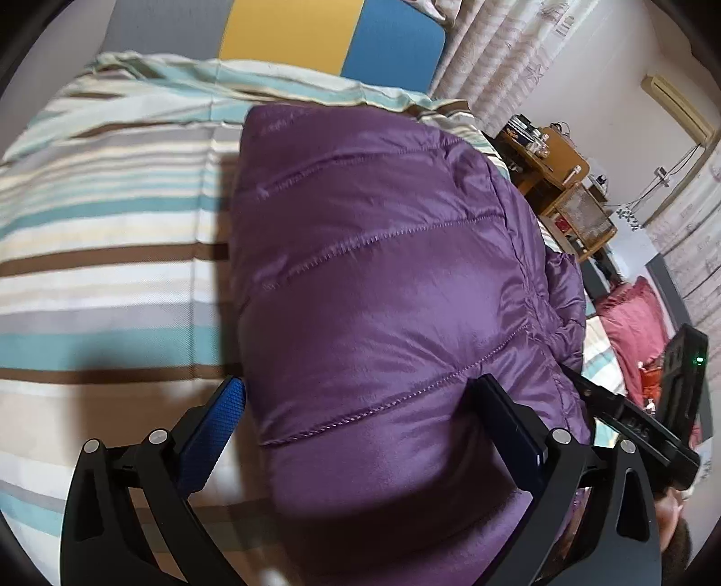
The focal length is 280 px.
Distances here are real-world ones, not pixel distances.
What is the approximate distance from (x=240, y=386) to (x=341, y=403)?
48 millimetres

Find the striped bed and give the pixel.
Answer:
(99, 270)

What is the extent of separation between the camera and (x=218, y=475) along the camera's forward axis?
0.346ft

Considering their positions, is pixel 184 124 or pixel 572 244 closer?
pixel 184 124

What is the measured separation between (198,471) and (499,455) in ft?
0.348

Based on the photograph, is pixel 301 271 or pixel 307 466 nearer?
pixel 307 466

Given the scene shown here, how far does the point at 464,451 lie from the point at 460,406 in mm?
19

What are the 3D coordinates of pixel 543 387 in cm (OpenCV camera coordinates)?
(9.1, 4.3, 11.3)

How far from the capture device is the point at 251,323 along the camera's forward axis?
4.65 inches

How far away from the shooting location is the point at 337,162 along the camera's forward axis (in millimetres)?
133

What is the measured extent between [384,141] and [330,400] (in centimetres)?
13.6

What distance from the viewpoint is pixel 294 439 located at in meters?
0.091

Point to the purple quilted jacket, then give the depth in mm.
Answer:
(383, 288), 107 mm

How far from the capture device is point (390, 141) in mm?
140

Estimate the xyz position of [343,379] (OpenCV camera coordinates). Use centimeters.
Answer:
(-0.6, 2.7, 9.5)

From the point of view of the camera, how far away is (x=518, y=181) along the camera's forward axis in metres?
1.286

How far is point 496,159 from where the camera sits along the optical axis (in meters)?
0.703

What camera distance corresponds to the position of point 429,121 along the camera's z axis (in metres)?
0.728

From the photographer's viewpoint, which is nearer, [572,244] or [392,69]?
[392,69]
